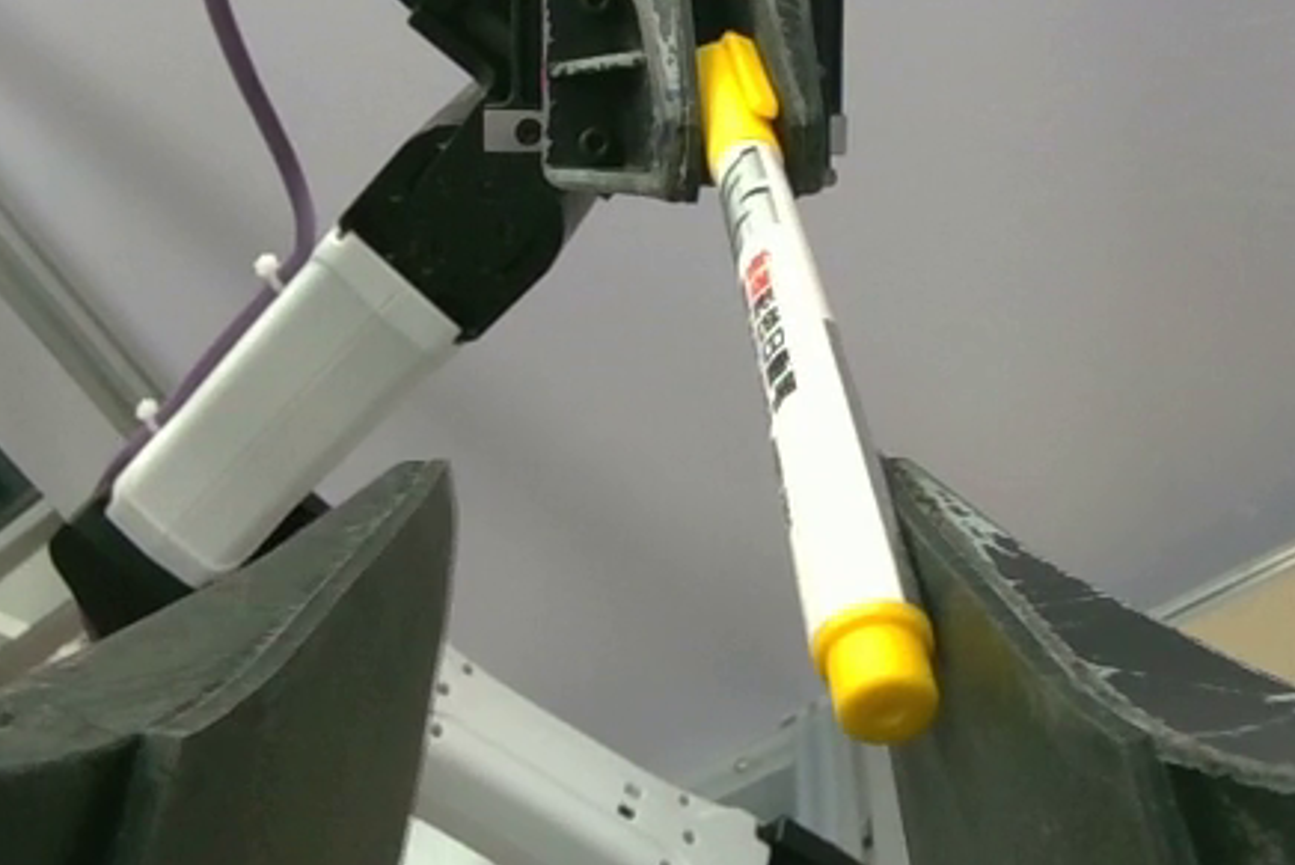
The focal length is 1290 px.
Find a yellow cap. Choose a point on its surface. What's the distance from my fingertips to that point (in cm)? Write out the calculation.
Where the fingertips would meet: at (648, 493), depth ≈ 14.8 cm
Yellow cap: at (874, 640), depth ≈ 10.9 cm
Ahead = object depth - fingertip depth = 10.9 - 14.8 = -3.9 cm
Right of the fingertips ≈ 2.0 cm
Down from the fingertips ≈ 0.5 cm
Distance = √(ahead² + right² + down²) = √((-3.9)² + 2.0² + 0.5²) = 4.4 cm
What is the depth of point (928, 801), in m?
0.117
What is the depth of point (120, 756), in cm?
6.3
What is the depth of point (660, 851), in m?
0.524
